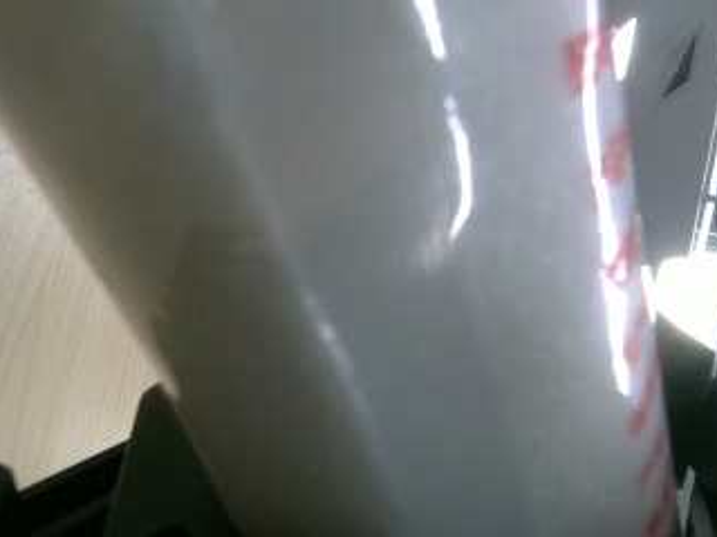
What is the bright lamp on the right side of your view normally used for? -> It is normally used to light up a room.
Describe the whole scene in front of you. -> A shiny, pale grey-white object with red markings along its right side fills most of my view, with bright glare on its surface. A light wood-grain surface is visible on the left, and dark parts, probably from my gripper, show at the lower left. On the right there is a bright light and a vent on a grey surface.
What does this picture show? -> It shows a blurry close-up of a glossy greyish-white object with red markings, with a light wood-grain surface to its left and bright lights to its right.
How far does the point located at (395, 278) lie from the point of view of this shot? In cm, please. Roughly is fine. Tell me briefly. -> Depth: 5 cm.
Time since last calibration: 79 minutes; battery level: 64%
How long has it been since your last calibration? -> It has been 79 minutes since my last calibration.
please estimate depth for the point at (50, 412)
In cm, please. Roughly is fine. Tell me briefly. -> It's roughly 30 cm from the lens.
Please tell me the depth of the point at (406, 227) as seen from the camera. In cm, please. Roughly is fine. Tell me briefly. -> It's 5 cm away.
